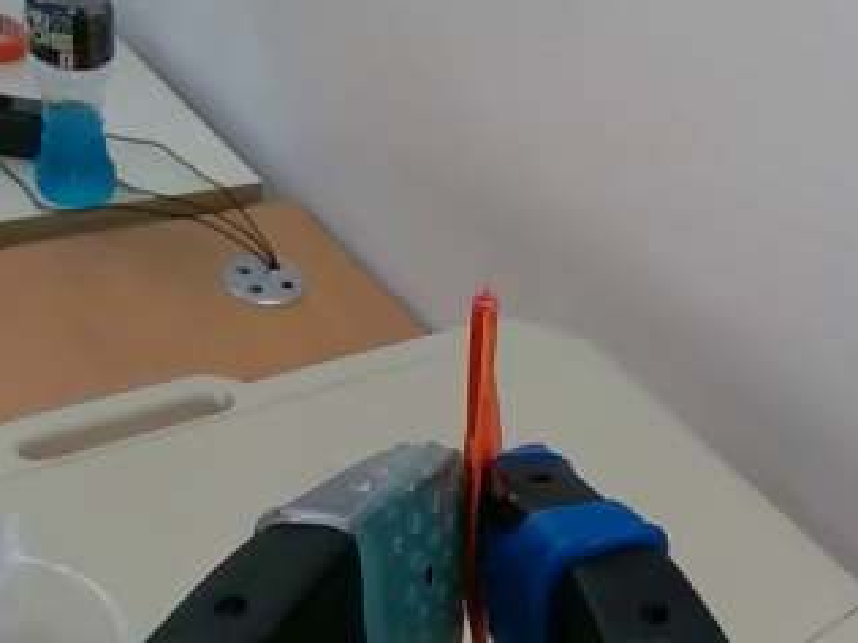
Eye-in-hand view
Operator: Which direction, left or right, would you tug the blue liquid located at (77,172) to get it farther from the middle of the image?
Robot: left
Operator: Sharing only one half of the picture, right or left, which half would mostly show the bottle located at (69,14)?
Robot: left
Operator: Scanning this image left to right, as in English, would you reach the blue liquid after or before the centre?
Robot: before
